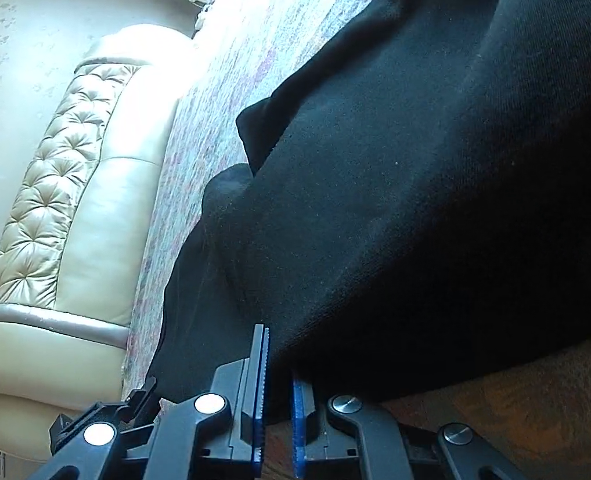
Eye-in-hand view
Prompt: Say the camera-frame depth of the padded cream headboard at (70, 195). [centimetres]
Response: 109.7

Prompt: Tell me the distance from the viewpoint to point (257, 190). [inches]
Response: 7.2

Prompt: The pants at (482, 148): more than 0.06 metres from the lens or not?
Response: yes

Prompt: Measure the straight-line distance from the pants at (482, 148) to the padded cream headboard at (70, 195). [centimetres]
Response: 133.8

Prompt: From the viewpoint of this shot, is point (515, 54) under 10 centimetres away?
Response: yes

